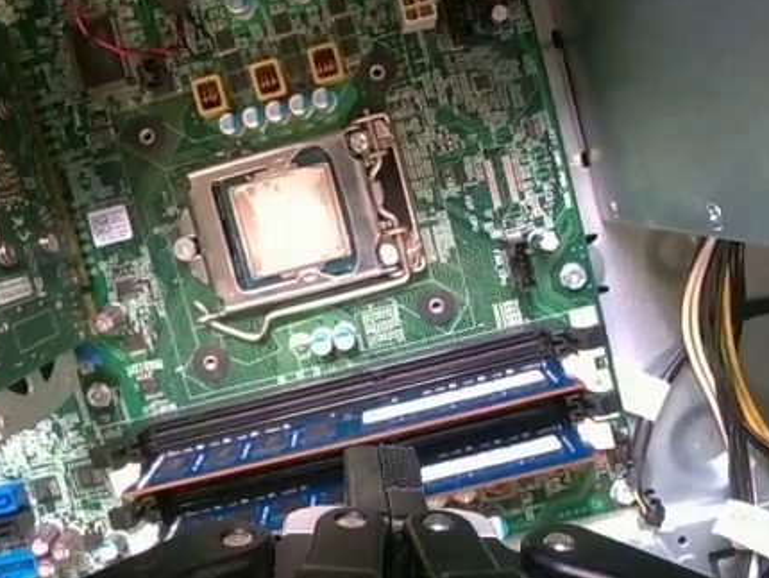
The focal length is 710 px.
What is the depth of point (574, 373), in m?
0.208
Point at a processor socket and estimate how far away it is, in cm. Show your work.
Pixel: (294, 229)
Endpoints: (190, 267), (408, 197)
Span in pixels = √((408 - 190)² + (267 - 197)²) = 229 px
True span ≈ 7.2 cm
Distance = focal length · true span / span in pixels = 710 · 7.2 / 229 = 22.3 cm
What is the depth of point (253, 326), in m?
0.227
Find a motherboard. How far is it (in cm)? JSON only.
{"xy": [210, 115], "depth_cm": 21.7}
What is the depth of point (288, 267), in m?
0.221
